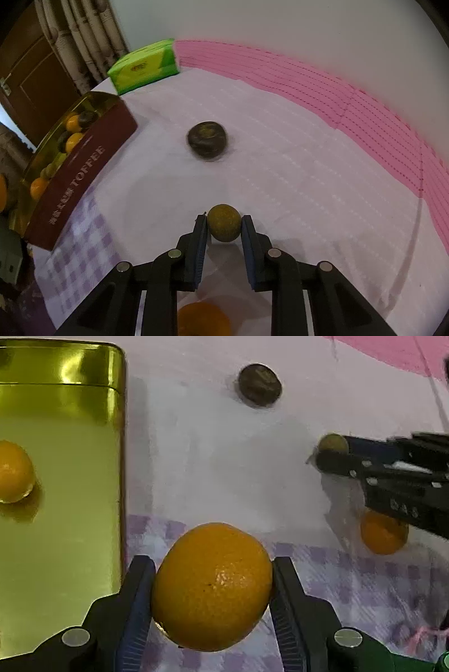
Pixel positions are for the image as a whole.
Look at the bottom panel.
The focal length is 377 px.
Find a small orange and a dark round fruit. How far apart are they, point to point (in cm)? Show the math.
Small orange: at (382, 534), depth ≈ 25.6 cm
Dark round fruit: at (259, 385), depth ≈ 29.5 cm
Offset across the image ≈ 14.6 cm
Depth offset = 29.5 - 25.6 = 3.9 cm
Distance = √(offset across the image² + depth offset²) = √(14.6² + 3.9²) = 15.1 cm
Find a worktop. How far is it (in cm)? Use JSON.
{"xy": [208, 396], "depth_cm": 30.0}
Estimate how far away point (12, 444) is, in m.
0.207
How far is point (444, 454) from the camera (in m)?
0.241
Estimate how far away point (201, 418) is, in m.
0.287
